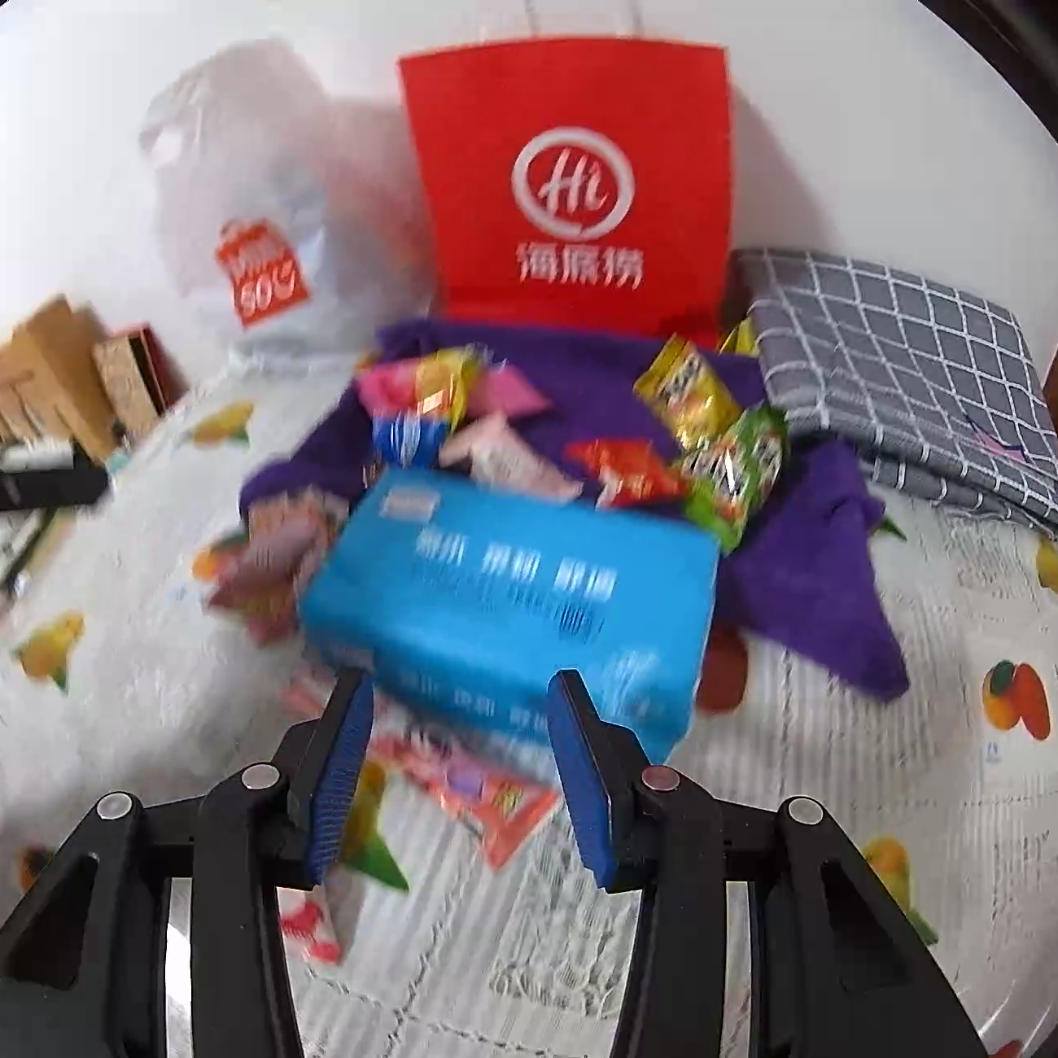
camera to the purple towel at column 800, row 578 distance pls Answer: Maybe 18.5 centimeters.
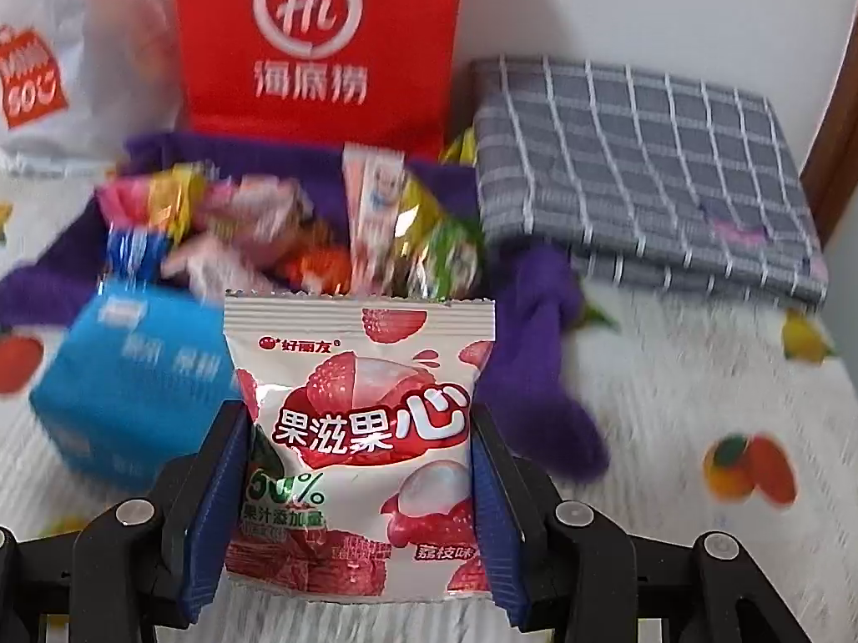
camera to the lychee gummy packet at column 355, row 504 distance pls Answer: Maybe 9.5 centimeters.
